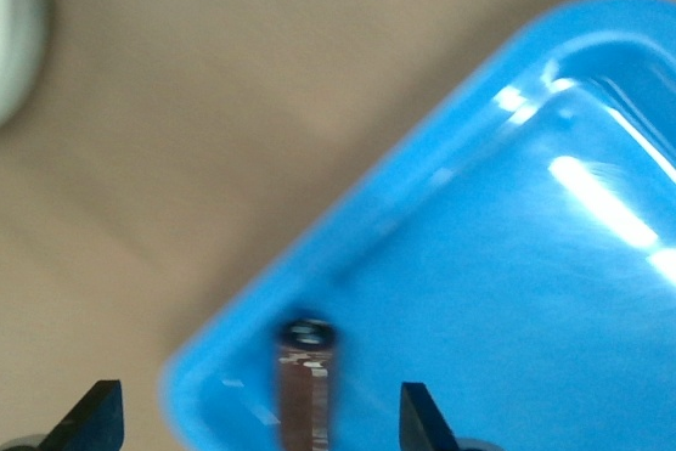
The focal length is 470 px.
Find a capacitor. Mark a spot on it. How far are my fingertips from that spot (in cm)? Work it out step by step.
Where the fingertips would meet: pixel (261, 408), depth ≈ 16.4 cm
Capacitor: pixel (305, 389), depth ≈ 19.8 cm
Ahead = object depth - fingertip depth = 19.8 - 16.4 = 3.4 cm
Right of the fingertips ≈ 1.7 cm
Down from the fingertips ≈ 0.5 cm
Straight-line distance = √(ahead² + right² + down²) = √(3.4² + 1.7² + 0.5²) = 3.8 cm
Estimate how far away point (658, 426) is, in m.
0.202
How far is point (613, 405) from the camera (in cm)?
20.4
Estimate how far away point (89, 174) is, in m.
0.241
